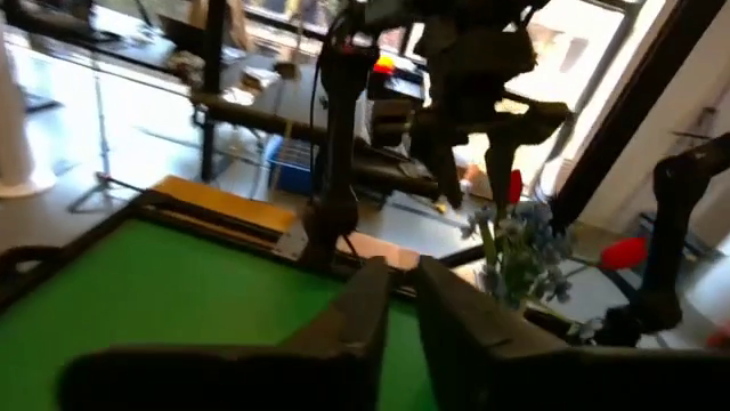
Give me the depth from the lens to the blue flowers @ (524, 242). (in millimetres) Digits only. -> 462
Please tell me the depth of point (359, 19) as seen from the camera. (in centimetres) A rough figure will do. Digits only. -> 56
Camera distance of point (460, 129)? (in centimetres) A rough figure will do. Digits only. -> 34
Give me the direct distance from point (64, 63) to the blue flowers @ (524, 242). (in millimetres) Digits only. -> 4392
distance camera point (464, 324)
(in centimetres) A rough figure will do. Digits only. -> 7
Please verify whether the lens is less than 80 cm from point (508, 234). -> Yes
